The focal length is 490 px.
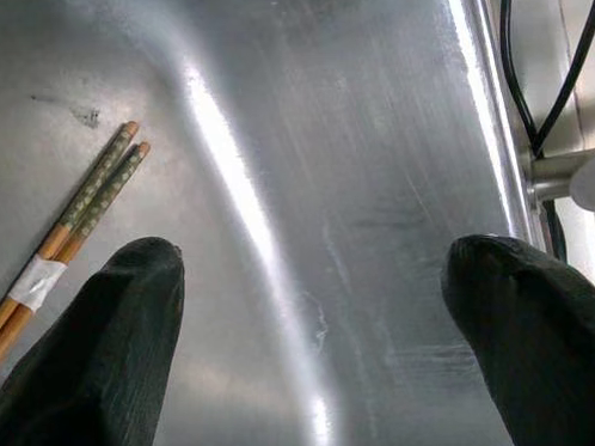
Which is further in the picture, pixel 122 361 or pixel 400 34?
pixel 400 34

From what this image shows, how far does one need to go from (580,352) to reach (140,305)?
6.3 centimetres

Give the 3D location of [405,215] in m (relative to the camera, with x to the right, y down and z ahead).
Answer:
(0.069, -0.005, 0.307)

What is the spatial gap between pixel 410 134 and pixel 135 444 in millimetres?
243

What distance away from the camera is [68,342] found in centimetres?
6.4

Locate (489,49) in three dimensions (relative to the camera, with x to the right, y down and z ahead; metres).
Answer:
(0.102, -0.092, 0.255)

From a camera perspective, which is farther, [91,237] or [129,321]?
[91,237]

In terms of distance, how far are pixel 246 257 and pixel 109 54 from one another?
0.16 meters

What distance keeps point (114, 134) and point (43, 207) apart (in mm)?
60

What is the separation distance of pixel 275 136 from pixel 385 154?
0.239 ft

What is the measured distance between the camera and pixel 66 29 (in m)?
0.23

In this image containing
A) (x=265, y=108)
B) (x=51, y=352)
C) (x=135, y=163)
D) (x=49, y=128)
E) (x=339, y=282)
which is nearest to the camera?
(x=51, y=352)

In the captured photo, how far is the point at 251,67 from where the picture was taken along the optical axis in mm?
293

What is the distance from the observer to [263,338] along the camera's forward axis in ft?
1.16

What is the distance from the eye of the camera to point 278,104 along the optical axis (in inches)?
11.87

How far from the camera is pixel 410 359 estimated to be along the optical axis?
0.35 m

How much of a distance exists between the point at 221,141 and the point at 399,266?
14.6cm

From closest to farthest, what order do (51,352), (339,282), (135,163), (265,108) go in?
1. (51,352)
2. (135,163)
3. (265,108)
4. (339,282)

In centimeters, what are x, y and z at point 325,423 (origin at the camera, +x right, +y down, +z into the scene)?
(2.2, 16.1, 38.5)

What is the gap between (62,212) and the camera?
23.0 centimetres

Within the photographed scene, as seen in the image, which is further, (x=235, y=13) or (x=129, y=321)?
(x=235, y=13)

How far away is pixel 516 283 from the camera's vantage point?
7.9 cm

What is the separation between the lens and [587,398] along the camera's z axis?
64 millimetres
